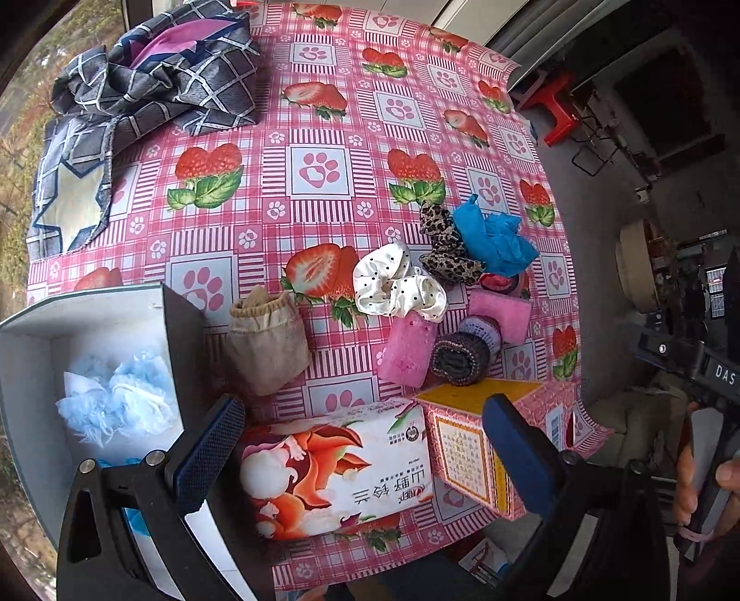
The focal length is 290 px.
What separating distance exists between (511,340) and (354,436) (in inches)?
7.30

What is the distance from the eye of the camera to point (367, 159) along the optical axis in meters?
0.294

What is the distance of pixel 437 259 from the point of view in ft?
0.815

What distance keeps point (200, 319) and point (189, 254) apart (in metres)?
0.063

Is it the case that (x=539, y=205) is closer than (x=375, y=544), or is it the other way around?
(x=375, y=544)

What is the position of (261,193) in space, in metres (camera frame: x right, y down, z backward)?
(-0.101, -0.123, -0.253)

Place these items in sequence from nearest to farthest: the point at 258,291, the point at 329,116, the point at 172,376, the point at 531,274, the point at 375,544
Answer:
the point at 172,376
the point at 258,291
the point at 375,544
the point at 329,116
the point at 531,274

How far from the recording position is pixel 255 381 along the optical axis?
0.687 ft

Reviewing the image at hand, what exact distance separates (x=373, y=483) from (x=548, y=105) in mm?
2255

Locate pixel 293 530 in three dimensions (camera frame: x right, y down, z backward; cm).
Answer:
(-5.2, 16.3, -16.6)

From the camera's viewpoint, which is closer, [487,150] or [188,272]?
[188,272]

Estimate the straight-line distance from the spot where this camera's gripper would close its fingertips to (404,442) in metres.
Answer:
0.103

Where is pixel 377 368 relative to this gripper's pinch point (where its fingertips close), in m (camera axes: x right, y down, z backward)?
(0.014, 0.016, -0.140)

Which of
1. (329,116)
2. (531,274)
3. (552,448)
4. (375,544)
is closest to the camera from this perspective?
(552,448)

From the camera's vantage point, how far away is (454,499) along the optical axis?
0.899 feet

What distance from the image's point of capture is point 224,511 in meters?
0.142

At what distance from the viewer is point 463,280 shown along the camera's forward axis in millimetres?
255

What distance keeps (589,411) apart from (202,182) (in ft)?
5.358

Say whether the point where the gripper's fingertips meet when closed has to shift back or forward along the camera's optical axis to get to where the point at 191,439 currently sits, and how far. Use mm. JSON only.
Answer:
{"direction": "back", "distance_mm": 57}

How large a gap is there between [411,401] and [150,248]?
283 mm

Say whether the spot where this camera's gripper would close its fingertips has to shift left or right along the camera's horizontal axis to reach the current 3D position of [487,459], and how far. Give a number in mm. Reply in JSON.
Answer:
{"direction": "right", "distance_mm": 81}

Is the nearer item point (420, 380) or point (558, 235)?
point (420, 380)

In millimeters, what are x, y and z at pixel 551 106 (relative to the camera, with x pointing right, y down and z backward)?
(1284, -1419, -1200)

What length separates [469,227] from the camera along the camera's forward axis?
0.237 meters

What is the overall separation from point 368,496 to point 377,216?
0.876ft

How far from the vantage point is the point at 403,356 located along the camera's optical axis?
0.259 m

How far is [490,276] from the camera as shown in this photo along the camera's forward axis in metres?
0.306
